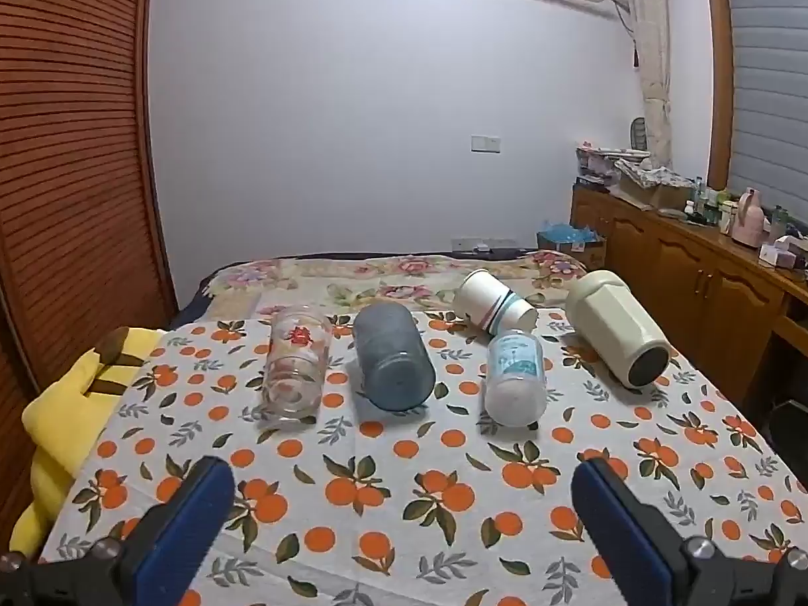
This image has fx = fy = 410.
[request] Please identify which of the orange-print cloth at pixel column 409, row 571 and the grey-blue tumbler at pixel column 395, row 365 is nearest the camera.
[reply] The orange-print cloth
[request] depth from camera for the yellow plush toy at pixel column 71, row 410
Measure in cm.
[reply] 42.5 centimetres
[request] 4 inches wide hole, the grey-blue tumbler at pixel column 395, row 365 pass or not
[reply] Yes
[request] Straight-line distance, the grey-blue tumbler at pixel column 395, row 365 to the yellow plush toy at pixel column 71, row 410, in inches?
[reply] 18.7 inches
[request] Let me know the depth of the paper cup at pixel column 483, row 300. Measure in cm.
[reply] 46.9 centimetres
